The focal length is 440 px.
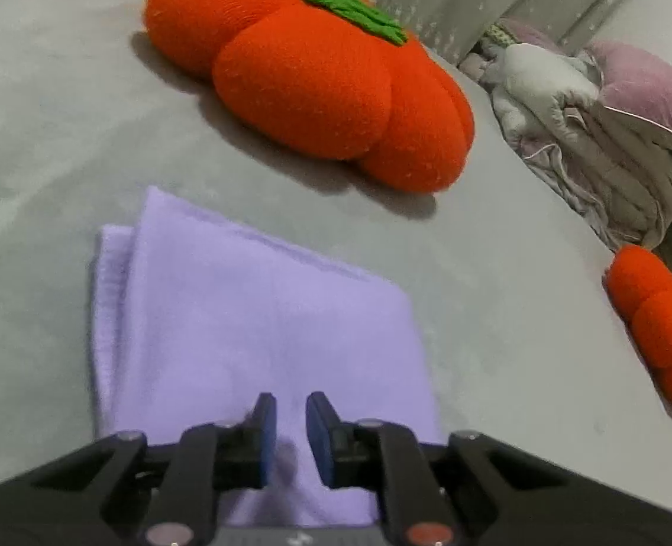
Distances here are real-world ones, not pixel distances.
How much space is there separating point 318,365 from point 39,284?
136mm

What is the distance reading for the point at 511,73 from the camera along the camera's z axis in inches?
43.18

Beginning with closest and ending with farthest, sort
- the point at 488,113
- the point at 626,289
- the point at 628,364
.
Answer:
the point at 628,364, the point at 626,289, the point at 488,113

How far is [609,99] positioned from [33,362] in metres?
1.032

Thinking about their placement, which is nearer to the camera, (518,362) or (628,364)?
(518,362)

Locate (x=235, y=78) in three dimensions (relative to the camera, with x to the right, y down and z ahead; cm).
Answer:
(-6.9, -14.1, 29.0)

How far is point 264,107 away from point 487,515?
0.293m

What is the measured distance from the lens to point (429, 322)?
31.3cm

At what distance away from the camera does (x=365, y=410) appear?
20.9 centimetres

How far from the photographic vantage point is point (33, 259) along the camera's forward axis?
0.167 meters

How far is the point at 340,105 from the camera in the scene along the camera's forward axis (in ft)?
1.002

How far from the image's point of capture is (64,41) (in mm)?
276

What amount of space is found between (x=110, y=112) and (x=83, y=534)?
27.8 centimetres

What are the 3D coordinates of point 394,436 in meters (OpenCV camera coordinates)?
(0.014, 0.037, 0.096)

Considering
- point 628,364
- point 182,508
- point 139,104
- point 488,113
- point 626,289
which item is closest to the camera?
point 182,508

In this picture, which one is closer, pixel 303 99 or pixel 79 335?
pixel 79 335

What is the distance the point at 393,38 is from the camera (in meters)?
0.392

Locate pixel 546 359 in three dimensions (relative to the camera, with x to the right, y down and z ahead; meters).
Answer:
(0.210, 0.083, 0.397)

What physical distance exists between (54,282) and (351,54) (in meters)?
0.272

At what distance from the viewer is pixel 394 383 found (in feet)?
0.768

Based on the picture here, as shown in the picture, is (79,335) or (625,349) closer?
(79,335)

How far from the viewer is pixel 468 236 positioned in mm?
451

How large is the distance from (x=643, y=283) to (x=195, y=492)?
31.06 inches
